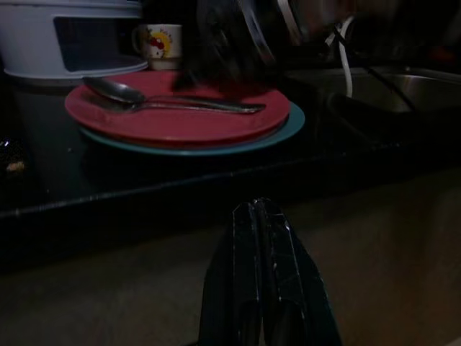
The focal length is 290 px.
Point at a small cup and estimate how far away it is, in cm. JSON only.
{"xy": [158, 45], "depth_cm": 55.5}
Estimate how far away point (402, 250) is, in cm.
44.1
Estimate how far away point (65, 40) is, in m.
0.44
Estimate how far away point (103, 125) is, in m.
0.23
